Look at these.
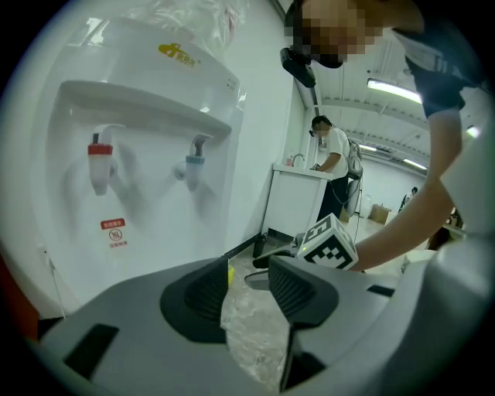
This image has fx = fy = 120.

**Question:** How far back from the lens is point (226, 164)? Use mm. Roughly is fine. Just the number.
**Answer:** 211

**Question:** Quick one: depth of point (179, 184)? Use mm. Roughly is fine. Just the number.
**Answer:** 179

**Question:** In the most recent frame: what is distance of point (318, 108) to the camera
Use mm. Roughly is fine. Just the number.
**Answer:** 2273

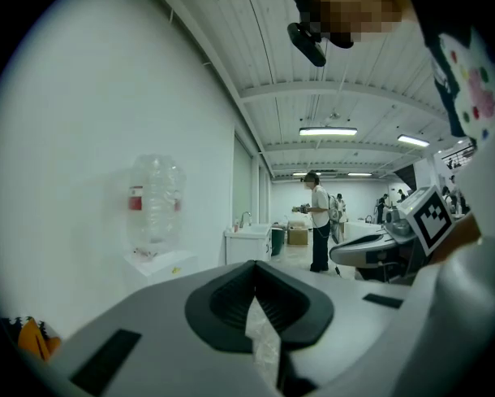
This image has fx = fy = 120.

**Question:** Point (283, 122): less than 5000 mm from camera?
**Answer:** yes

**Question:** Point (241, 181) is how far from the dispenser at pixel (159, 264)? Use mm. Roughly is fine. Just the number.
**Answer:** 2256

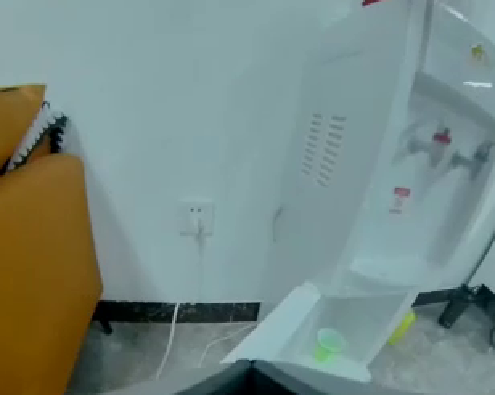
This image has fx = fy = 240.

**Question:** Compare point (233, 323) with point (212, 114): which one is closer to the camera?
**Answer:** point (212, 114)

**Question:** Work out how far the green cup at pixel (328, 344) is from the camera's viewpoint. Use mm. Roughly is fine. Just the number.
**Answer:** 561

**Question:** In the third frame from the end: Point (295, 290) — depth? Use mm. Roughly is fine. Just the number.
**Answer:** 61

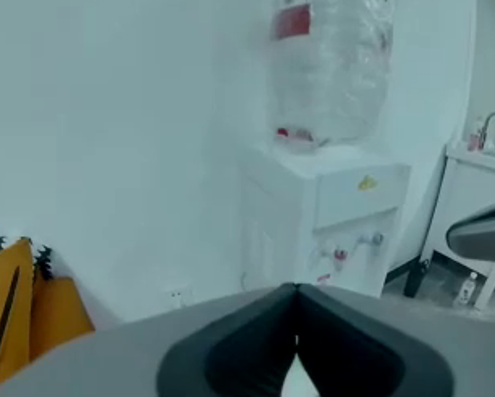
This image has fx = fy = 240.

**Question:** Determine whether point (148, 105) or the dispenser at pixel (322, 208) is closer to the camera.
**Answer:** dispenser at pixel (322, 208)

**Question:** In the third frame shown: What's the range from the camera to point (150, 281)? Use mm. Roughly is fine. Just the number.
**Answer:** 628

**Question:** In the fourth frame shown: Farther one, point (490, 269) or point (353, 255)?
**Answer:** point (490, 269)

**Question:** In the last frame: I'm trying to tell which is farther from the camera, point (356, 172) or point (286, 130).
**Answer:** point (286, 130)

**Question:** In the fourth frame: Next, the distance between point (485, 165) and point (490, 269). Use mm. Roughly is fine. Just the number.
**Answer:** 550

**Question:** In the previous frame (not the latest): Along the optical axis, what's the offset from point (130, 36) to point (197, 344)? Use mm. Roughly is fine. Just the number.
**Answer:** 219

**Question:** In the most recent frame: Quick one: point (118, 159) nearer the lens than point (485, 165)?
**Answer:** yes

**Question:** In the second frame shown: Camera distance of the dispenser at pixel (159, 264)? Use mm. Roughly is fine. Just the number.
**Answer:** 412

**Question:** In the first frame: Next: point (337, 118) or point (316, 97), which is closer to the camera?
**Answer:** point (316, 97)

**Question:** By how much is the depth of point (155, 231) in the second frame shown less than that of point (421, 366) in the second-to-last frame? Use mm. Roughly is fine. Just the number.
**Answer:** 183

